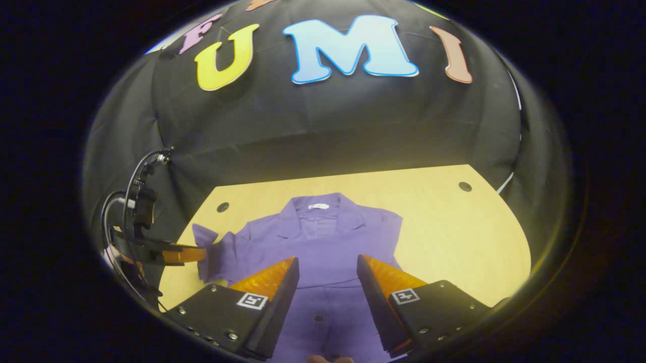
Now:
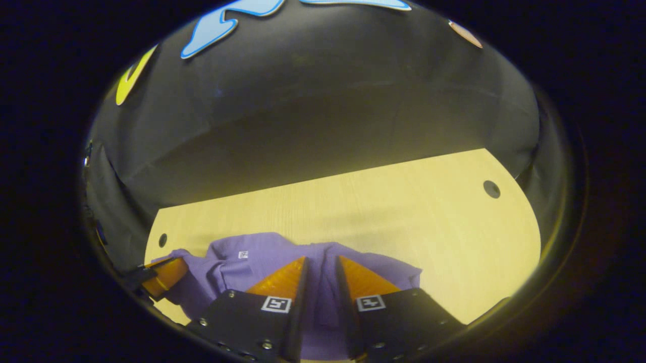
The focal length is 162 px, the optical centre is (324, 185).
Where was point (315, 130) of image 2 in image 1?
[358, 144]
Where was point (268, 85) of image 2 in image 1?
[340, 118]
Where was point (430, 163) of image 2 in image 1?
[421, 169]
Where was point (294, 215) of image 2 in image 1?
[340, 189]
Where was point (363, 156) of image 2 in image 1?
[381, 161]
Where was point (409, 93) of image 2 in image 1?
[408, 128]
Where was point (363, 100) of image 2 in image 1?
[384, 131]
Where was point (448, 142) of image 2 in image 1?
[434, 157]
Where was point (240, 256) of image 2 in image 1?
[307, 206]
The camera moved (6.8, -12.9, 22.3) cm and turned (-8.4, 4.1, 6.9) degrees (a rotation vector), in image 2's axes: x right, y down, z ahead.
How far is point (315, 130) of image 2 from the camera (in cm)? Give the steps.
Match in image 1: (358, 144)
Lens distortion: too large to triangulate
Depth ≈ 25.8 cm
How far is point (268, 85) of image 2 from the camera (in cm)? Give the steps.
Match in image 1: (340, 118)
Lens distortion: too large to triangulate
Depth ≈ 18.2 cm
